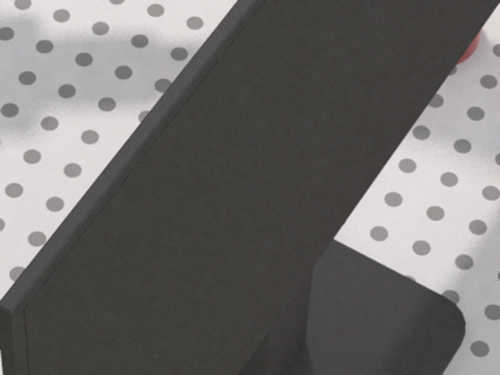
Query: Is the spot at 495,146 out past 1 m from the camera? Answer in JSON.
Result: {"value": true}
Query: Depth-wise, which is further back, the spot at 118,374 or the spot at 305,344? Answer in JSON.
Result: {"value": "spot at 305,344"}
Query: From where the camera sits, does the spot at 307,337 lie nearer than the spot at 201,222? Answer in JSON.
Result: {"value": false}
Query: how far away is the spot at 332,236 from the camera in this shot
Use meters. No need to be exact. Answer in JSON.
Result: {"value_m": 1.5}
Query: How far back from the lens is the spot at 355,365 in meters? No need to be exact. Answer in JSON.
Result: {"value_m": 1.6}
